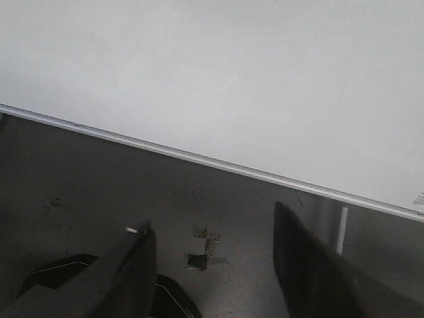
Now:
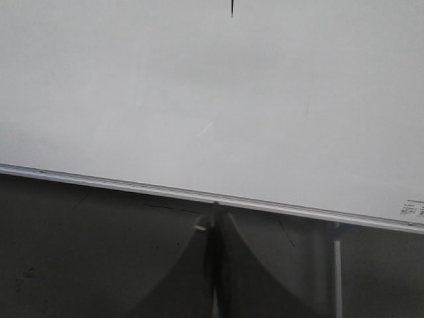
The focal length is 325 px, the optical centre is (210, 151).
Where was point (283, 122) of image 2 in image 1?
[313, 108]
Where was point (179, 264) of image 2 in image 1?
on the gripper
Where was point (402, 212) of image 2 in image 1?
[414, 202]
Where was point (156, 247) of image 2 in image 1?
[172, 192]
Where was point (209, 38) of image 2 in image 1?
[251, 19]
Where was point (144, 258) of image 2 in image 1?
[161, 200]
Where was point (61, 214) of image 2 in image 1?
[86, 152]
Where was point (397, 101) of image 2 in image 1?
out of view
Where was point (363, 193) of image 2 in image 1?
[380, 181]
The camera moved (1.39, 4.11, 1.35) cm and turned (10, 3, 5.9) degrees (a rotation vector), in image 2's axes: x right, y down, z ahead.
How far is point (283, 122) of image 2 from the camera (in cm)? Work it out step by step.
In image 1: (313, 108)
Lens distortion: small
Without the rotation = (313, 108) rotated by (-10, -3, -5.9) degrees = (292, 156)
Disparity in y = 156 − 122 = 34 px
Pixels from centre = 156 − 151 = 5 px
Depth = (focal length × move down − pixels from centre × move ahead) ÷ disparity = (325 × 4.11 − 5 × 1.35) ÷ 34 = (1335.75 − 6.75) ÷ 34 = 1329 ÷ 34 = 39.1 cm
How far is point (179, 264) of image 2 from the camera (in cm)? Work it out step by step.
In image 1: it moves with the camera, so can't triangulate
Depth by eye ≈ 8.1 cm
